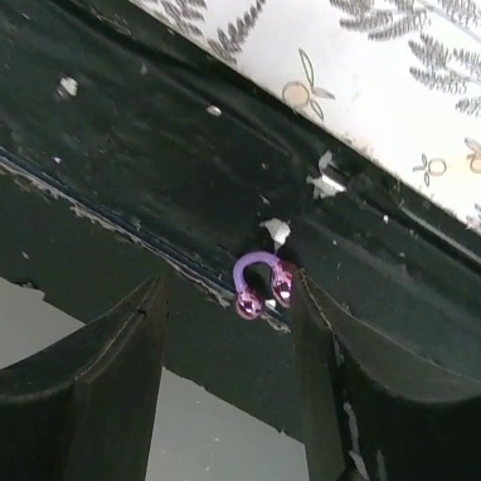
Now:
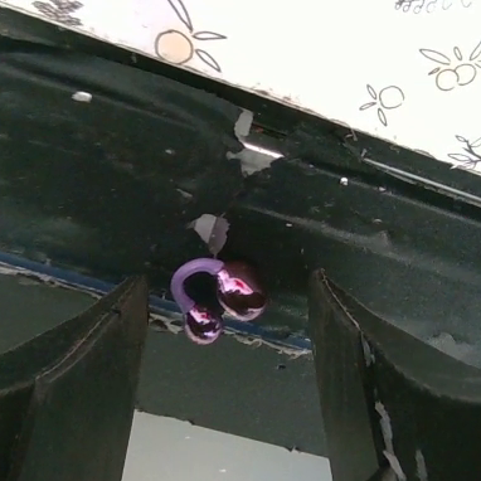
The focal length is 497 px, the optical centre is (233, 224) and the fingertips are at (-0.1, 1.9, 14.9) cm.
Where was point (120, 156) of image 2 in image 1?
[225, 160]
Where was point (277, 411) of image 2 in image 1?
[279, 394]
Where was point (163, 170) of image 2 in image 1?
[254, 178]
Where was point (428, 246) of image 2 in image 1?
[434, 284]
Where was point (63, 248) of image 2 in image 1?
[155, 219]
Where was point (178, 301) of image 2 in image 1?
[236, 280]
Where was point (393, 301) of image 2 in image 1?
[396, 321]
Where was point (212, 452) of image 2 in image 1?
[216, 422]
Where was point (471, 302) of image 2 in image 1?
[456, 337]
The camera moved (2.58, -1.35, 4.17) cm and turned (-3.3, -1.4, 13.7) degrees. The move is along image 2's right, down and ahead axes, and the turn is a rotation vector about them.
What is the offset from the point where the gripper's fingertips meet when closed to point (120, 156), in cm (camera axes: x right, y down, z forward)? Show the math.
Same point in image 1: (225, 160)
Lens distortion: small
Without the rotation = (225, 160) rotated by (3.3, 1.4, -13.7) degrees = (219, 133)
Disparity in x = 219 - 120 = 99 px
Pixels from centre = 219 - 233 = -14 px
Depth = (focal length * move right - pixels from centre * move ahead) / disparity = (497 * 2.58 - (-14) * 4.17) / 99 = (1282.26 - (-58.38)) / 99 = 1340.64 / 99 = 13.5 cm
Right of the camera = (x - centre x) * depth / focal length = (120 - 233) * 13.5 / 497 = -3.1 cm
Down from the camera = (y - centre y) * depth / focal length = (156 - 224) * 13.5 / 497 = -1.8 cm
From the fingertips = (right, down, depth) - fingertips = (-3.1, -1.8, 13.5) - (-0.1, 1.9, 14.9) = (-3.0, -3.7, -1.4) cm
Between the fingers? no
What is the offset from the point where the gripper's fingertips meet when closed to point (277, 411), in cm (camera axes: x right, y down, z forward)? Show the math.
Same point in image 1: (279, 394)
Lens distortion: small
Without the rotation = (279, 394) rotated by (3.3, 1.4, -13.7) degrees = (325, 347)
Disparity in y = 347 - 411 = -64 px
Pixels from centre = 347 - 224 = 123 px
Depth = (focal length * move down - pixels from centre * move ahead) / disparity = (497 * (-1.35) - 123 * 4.17) / (-64) = (-670.95 - 512.91) / (-64) = -1183.86 / (-64) = 18.5 cm
Right of the camera = (x - centre x) * depth / focal length = (277 - 233) * 18.5 / 497 = 1.6 cm
Down from the camera = (y - centre y) * depth / focal length = (411 - 224) * 18.5 / 497 = 7.0 cm
From the fingertips = (right, down, depth) - fingertips = (1.6, 7.0, 18.5) - (-0.1, 1.9, 14.9) = (1.7, 5.1, 3.6) cm
Between the fingers? no
